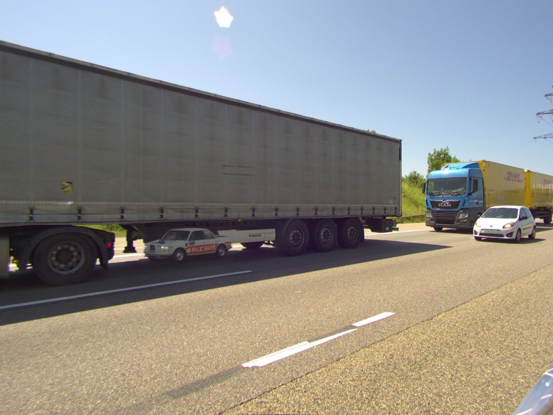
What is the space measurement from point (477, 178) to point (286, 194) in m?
13.1

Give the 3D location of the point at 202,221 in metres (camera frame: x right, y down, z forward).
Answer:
(-1.82, 0.32, 8.40)

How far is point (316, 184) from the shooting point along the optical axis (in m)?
10.3

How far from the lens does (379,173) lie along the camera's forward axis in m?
12.4

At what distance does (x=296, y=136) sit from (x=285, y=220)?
90.5 inches

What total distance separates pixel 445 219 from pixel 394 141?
8.26 m

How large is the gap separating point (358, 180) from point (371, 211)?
1.29m

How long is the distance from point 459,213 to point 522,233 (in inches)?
173

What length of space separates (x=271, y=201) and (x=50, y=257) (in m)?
5.02

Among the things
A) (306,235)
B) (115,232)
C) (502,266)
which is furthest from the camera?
(306,235)

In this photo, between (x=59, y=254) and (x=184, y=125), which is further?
(x=184, y=125)

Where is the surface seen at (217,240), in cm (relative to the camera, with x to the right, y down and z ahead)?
(-142, 77, 826)

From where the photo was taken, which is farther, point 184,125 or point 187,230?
point 187,230

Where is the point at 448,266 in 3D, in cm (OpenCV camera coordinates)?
(410, 134, 815)

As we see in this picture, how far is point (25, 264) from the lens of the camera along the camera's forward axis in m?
6.26

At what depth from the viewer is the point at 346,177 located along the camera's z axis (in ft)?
36.7

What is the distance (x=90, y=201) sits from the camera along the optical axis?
638 centimetres

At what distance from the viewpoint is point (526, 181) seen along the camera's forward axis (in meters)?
23.7

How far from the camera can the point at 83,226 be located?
7046 mm

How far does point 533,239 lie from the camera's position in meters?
14.7

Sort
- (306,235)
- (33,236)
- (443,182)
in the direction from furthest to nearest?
(443,182) > (306,235) > (33,236)

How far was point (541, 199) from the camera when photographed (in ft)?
85.8

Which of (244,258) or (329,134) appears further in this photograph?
(329,134)
